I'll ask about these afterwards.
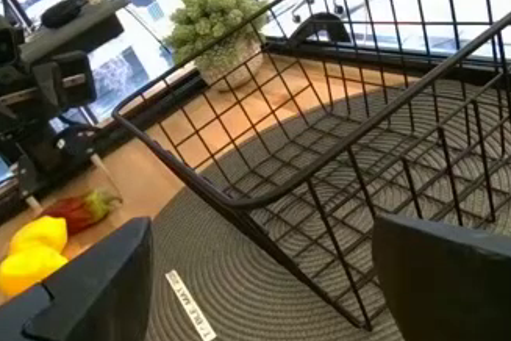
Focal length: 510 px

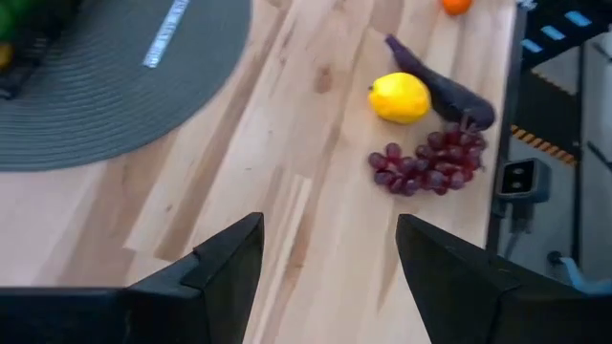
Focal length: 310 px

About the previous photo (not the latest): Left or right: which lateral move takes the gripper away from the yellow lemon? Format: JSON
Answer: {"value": "right"}
